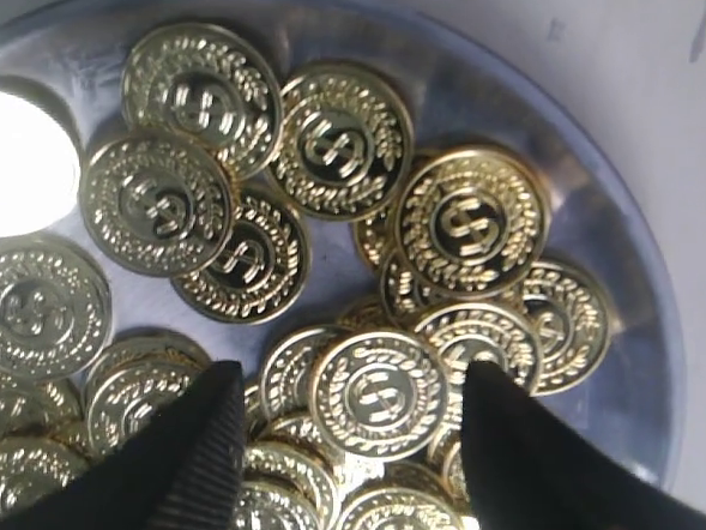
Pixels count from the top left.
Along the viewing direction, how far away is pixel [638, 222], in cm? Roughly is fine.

13 cm

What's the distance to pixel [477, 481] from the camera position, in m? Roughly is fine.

0.11 m

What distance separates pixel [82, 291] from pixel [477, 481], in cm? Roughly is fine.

10 cm

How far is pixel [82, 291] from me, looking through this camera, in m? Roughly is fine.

0.14 m

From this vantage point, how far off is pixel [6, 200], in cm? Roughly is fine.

13 cm

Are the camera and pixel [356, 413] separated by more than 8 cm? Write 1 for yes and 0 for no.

1

